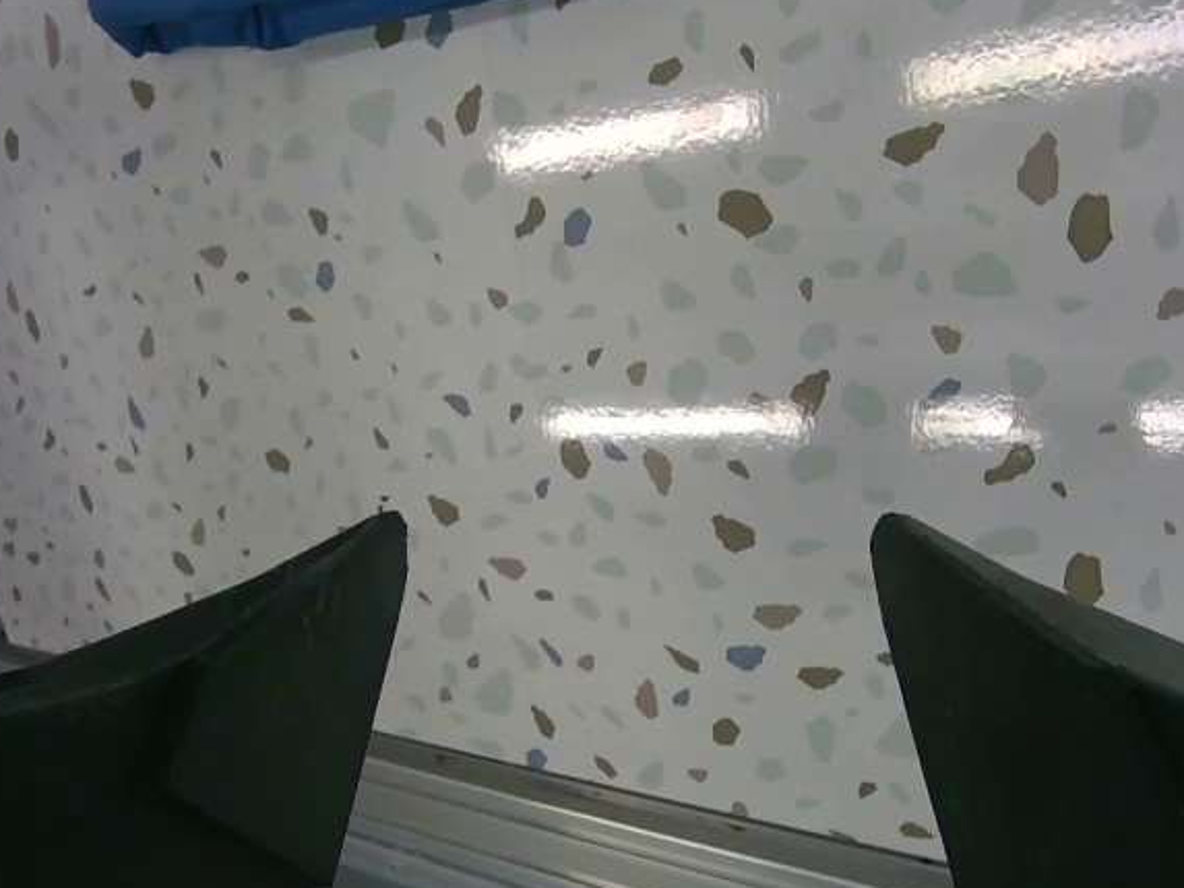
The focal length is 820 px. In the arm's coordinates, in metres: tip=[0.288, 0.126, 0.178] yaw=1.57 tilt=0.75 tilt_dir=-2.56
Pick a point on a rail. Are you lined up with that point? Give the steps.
Rail: pixel (693, 833)
Where the gripper would land, going straight down: (854, 373)
Error right in the picture ≈ -0.062 m
Error up in the picture ≈ -0.231 m
Picture right, in the arm's axes = (cos(yaw), sin(yaw)) = (cos(1.57), sin(1.57)) = (0.001, 1.000)
Picture up, in the arm's axes = (-sin(yaw), cos(yaw)) = (-1.000, 0.001)
Move = error right * picture right + error up * picture up = -0.062 * (0.001, 1.000) + (-0.231) * (-1.000, 0.001) = (0.231, -0.062) m
New position = tip + move = (0.288, 0.126) + (0.231, -0.062) = (0.519, 0.064) m
Distance to move = sqrt(0.231^2 + (-0.062)^2) = 0.239 m
Lined up (within 0.02 m)? 0.239 >= 0.02, so no
